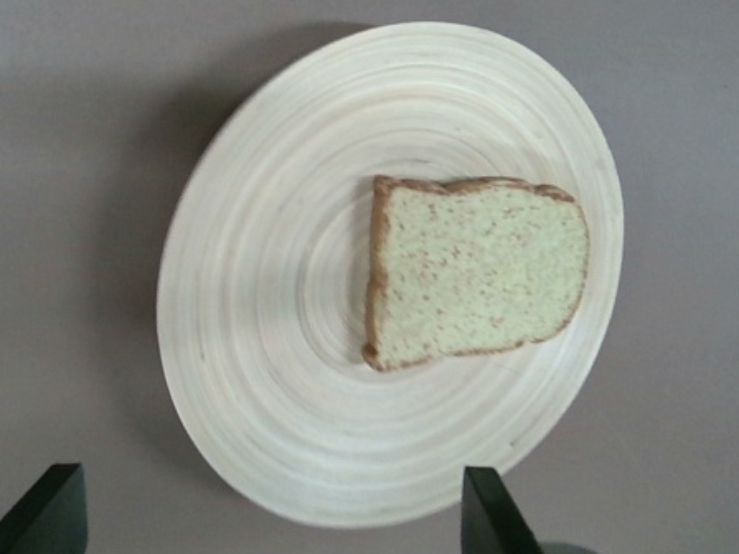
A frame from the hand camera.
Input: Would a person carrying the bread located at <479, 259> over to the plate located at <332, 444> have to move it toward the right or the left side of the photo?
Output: Left
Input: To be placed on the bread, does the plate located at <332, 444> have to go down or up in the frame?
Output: Up
